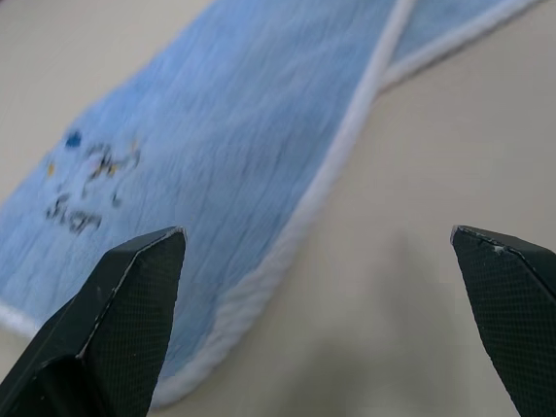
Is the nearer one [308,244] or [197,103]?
[308,244]

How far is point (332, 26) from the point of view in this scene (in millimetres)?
188

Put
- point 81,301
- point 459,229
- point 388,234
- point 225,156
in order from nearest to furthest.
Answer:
point 81,301
point 459,229
point 388,234
point 225,156

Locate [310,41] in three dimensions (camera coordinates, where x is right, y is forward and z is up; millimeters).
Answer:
(16, 189, 83)

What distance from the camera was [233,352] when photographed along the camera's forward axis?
136 mm

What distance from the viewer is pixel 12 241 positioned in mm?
197

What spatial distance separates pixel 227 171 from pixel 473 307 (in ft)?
0.36

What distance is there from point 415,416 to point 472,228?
2.16 inches

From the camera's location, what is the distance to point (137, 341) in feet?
0.23

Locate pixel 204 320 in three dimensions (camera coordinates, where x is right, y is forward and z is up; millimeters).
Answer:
(-27, 142, -41)

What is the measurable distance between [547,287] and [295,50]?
0.16 metres

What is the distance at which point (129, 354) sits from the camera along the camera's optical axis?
68 millimetres

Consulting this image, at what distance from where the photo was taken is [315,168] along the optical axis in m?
0.15

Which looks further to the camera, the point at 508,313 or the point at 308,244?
the point at 308,244

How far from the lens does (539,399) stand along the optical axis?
67 mm

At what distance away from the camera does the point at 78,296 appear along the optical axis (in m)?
0.07

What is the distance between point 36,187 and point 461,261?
0.707ft

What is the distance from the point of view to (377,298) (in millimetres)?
126

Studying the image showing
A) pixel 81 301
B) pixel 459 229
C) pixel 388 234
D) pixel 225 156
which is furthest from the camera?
pixel 225 156

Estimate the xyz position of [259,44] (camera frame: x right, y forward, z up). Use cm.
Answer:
(-1.0, 20.3, 8.8)

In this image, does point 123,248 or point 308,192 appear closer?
point 123,248

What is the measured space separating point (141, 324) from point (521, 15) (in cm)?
18.4

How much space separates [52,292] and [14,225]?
0.06 m
